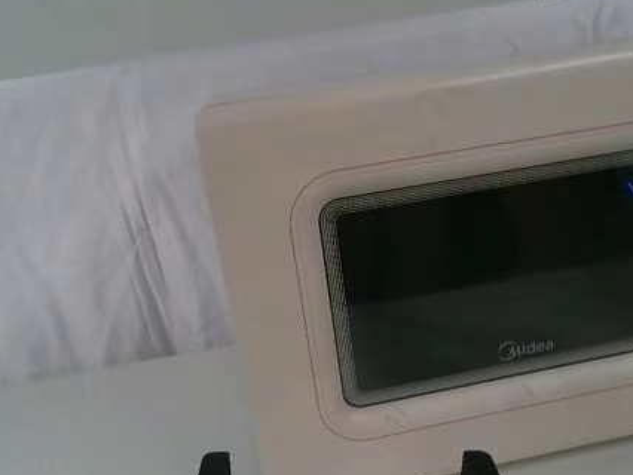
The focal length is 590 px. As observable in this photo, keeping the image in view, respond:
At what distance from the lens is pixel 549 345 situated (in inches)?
13.87

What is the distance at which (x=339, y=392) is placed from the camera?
33.0cm

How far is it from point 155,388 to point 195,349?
0.398ft

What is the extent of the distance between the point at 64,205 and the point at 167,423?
27.5 centimetres

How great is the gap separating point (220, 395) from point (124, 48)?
0.566m

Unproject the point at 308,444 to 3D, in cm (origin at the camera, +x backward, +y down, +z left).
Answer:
(-33.5, 12.0, 0.5)

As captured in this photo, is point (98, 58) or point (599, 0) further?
point (98, 58)

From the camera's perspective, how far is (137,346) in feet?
2.200

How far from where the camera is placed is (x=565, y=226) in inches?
13.05

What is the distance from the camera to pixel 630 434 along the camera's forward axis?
38.5 centimetres

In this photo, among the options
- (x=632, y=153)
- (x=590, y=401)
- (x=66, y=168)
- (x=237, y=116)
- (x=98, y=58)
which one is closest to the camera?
(x=237, y=116)

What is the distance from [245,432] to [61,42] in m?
0.654

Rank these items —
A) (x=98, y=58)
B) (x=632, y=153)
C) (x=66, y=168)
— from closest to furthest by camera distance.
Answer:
1. (x=632, y=153)
2. (x=66, y=168)
3. (x=98, y=58)

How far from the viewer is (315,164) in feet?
0.952

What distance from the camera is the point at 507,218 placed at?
1.062 ft

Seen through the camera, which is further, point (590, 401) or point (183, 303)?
point (183, 303)

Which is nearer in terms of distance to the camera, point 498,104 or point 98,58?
point 498,104

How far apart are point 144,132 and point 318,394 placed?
403mm

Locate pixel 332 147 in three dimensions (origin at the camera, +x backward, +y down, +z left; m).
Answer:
(-0.290, -0.043, -0.008)

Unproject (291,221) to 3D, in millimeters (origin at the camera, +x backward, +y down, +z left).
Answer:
(-296, -8, 12)

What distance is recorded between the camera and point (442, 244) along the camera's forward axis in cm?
32.1

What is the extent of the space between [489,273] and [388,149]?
97 mm

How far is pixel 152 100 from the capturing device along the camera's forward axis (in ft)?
2.040
